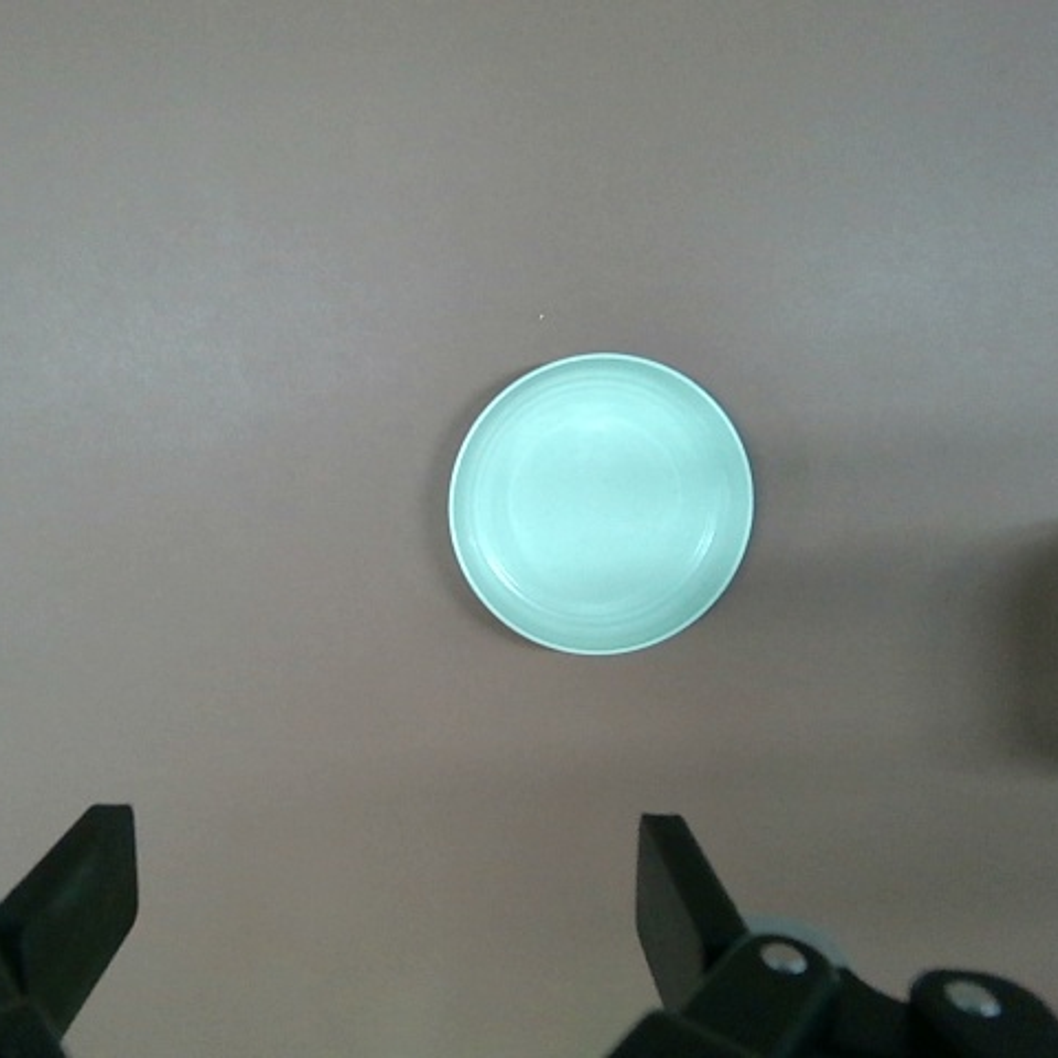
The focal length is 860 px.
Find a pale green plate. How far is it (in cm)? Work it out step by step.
Location: (602, 479)
Endpoints: (450, 503), (752, 503)
Apparent span = 752 - 450 = 302 px
True span ≈ 19.1 cm
Distance = focal length * true span / apparent span = 860 * 19.1 / 302 = 54.4 cm
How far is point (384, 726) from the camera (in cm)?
56.0
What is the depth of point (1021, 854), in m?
0.555
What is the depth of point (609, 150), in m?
0.505
